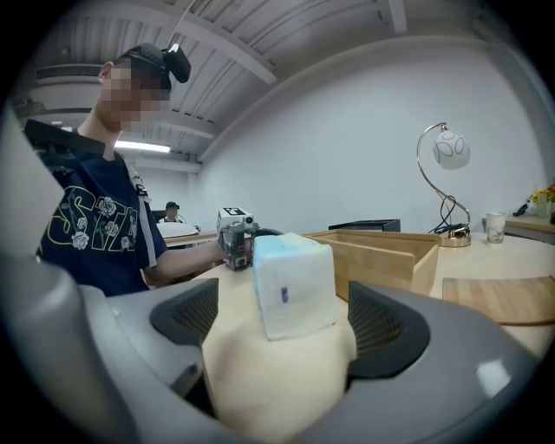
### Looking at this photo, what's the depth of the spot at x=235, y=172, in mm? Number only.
2057

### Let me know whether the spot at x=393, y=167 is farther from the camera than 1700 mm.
no

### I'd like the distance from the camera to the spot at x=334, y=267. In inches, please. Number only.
6.7

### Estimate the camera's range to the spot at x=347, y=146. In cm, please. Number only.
101.3

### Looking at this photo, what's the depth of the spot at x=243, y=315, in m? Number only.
0.141

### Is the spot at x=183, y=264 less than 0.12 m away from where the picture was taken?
no

